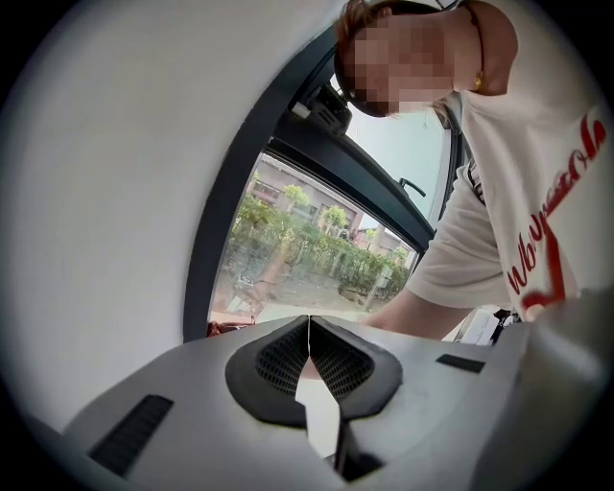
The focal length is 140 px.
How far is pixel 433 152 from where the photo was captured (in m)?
0.56

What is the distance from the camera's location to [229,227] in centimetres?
20.6

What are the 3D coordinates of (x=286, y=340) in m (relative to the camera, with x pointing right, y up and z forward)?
(-0.013, -0.061, 0.076)

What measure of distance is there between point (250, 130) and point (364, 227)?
45.0 cm

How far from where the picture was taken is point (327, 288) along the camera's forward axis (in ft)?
1.72

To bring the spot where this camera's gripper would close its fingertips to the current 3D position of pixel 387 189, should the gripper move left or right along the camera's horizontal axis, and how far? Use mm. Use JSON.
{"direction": "right", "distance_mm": 220}

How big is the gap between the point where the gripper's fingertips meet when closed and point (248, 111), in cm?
26.8

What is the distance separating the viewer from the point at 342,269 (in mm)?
525

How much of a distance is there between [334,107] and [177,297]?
0.44 m

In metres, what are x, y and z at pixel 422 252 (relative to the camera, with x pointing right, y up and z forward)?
(0.617, -0.070, 0.667)

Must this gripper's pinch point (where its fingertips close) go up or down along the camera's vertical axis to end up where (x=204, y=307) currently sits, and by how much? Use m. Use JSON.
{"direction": "down", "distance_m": 0.067}

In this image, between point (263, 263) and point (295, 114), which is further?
point (263, 263)

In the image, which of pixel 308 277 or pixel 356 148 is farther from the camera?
pixel 308 277

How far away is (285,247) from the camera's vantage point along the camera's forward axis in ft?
1.36

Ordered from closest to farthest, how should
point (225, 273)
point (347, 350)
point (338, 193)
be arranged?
point (347, 350), point (225, 273), point (338, 193)

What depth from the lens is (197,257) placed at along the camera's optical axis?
193mm

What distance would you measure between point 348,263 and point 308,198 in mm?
282

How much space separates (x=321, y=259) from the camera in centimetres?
47.8

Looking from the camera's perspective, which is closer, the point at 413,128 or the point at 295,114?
the point at 295,114

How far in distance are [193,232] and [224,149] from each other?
4.94 inches

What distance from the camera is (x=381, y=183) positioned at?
0.36m

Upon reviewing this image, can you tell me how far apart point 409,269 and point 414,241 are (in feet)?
0.95

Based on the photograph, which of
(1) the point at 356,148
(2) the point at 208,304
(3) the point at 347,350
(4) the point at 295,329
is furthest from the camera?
(1) the point at 356,148

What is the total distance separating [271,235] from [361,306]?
548 mm

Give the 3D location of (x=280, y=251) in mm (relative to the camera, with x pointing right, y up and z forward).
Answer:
(-79, -35, 413)

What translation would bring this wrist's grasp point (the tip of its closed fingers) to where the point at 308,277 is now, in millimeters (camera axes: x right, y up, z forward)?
(-7, -74, 368)

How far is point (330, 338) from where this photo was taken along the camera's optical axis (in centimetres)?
7.9
